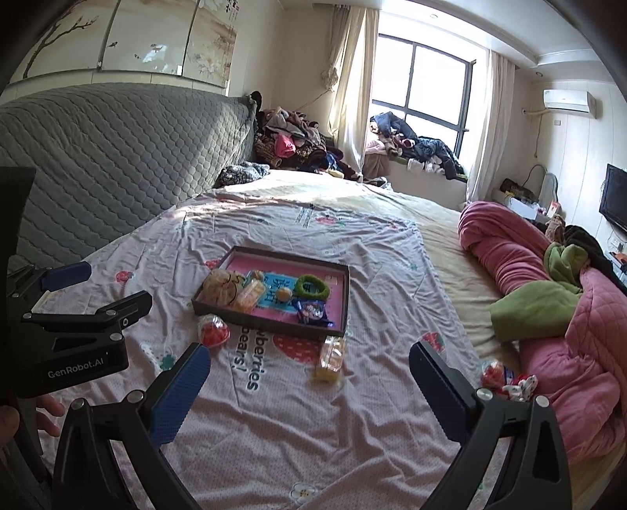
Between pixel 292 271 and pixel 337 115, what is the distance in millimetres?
2412

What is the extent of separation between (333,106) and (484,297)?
252.6 centimetres

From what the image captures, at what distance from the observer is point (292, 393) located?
12.92 inches

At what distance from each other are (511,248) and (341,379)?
2.435ft

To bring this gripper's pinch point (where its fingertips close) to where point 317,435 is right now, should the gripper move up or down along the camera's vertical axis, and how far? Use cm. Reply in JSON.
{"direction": "down", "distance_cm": 18.0}

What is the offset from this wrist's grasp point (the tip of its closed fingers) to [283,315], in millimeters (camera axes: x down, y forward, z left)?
(45, 350, 57)

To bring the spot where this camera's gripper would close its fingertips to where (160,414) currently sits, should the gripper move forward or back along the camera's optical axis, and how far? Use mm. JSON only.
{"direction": "back", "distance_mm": 68}

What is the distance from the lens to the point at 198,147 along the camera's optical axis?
1.049 metres

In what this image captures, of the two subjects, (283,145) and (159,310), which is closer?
(159,310)

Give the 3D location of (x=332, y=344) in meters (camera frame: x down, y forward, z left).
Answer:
(0.119, 0.399, -0.036)

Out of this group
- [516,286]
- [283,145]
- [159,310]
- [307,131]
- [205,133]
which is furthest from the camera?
[307,131]

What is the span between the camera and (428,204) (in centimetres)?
148.5

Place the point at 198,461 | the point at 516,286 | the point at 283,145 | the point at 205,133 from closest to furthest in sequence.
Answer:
the point at 198,461
the point at 516,286
the point at 205,133
the point at 283,145

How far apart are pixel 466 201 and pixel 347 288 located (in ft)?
9.032

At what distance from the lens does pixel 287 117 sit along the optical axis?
6.100ft

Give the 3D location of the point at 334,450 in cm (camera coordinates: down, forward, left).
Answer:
(23.1, 25.5, -3.0)

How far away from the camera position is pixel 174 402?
0.072 meters

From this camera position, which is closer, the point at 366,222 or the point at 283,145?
the point at 366,222

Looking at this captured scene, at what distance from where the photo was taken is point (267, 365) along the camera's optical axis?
14.83 inches

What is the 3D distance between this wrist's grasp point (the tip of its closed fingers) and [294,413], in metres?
0.232

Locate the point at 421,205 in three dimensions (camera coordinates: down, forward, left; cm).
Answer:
(-46.2, 144.4, -73.6)

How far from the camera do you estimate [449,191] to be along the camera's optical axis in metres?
2.520

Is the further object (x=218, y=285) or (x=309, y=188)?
(x=309, y=188)

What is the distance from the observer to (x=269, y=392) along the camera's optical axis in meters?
0.326

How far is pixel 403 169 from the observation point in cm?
253.9

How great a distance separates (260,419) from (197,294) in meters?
0.291

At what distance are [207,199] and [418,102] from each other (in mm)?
3316
